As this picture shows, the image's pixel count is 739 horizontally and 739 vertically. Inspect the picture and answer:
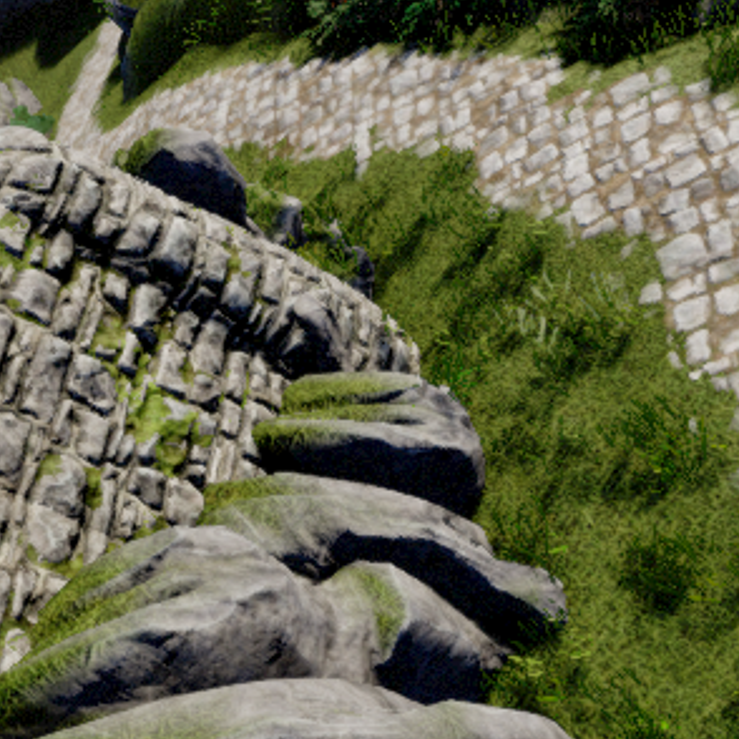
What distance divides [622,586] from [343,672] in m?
2.75

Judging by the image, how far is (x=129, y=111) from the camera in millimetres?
19295

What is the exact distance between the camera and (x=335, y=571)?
21.8ft

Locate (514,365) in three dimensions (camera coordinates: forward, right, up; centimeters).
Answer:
(925, 147, -3)

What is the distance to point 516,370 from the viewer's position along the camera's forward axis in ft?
30.1

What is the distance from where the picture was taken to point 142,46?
1946 centimetres

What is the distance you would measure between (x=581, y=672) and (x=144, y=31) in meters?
17.7

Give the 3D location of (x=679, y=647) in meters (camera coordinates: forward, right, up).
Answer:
(6.68, 2.40, -2.23)

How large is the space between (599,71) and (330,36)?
5.98 metres

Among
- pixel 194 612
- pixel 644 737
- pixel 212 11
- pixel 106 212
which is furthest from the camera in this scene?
pixel 212 11

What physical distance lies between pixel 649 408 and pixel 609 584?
159cm

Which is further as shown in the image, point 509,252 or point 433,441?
point 509,252

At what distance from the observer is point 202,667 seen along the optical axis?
4918 millimetres

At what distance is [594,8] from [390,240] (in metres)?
3.75

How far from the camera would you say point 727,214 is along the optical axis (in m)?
9.05

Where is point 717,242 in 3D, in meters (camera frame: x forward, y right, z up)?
(8.92, 3.23, 1.12)

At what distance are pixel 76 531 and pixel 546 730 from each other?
3.58 m

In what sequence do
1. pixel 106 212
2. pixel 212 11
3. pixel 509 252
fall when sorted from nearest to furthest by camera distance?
pixel 106 212, pixel 509 252, pixel 212 11

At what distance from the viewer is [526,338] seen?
30.9 ft

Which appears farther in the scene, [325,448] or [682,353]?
[682,353]

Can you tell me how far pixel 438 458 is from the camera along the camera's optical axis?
7.91 m

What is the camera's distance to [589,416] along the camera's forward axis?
8452 millimetres

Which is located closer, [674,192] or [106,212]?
[106,212]
